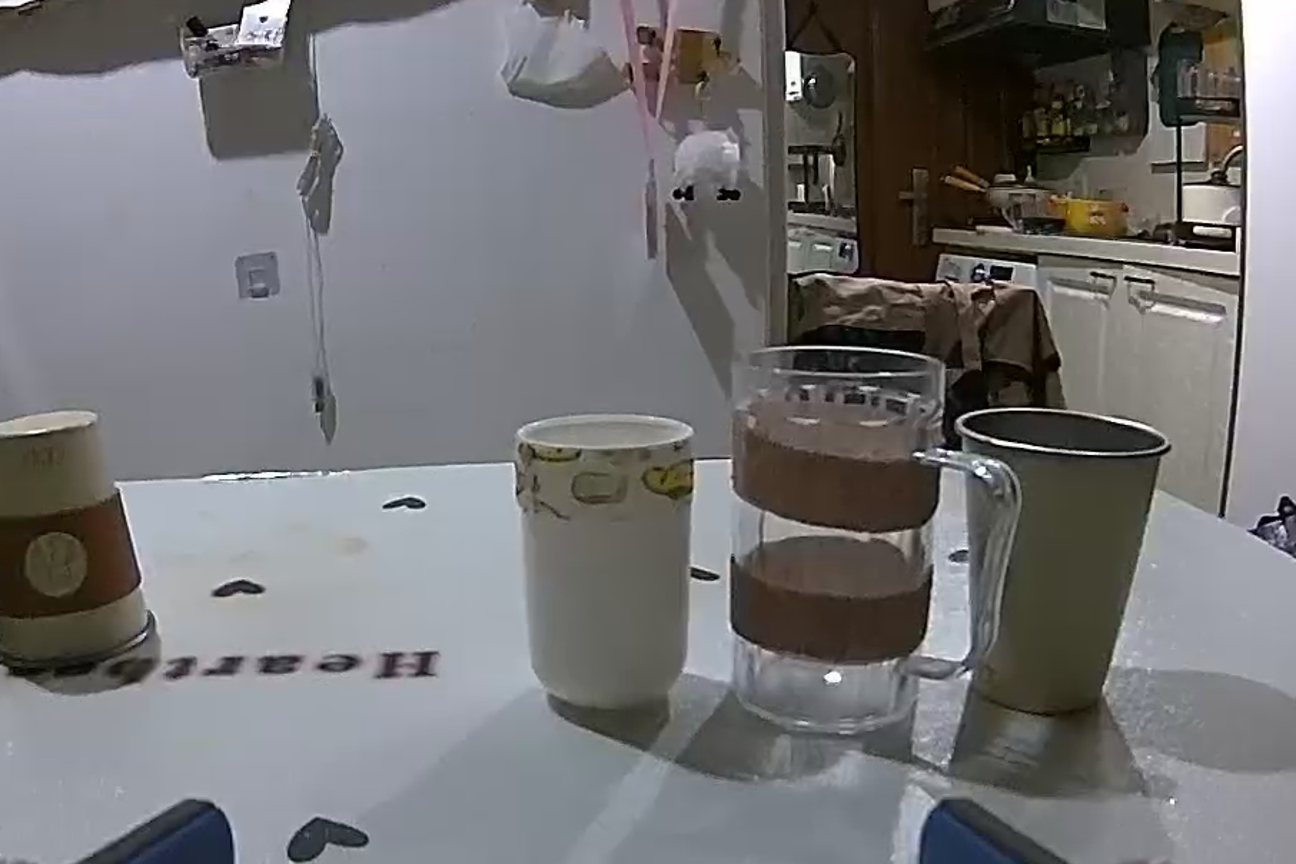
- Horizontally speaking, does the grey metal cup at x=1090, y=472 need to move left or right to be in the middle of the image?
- Left
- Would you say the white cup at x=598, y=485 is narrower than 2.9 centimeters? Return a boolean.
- False
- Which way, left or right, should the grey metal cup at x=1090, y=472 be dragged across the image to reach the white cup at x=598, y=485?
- Left
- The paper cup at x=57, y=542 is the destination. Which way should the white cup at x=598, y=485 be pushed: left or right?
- Left
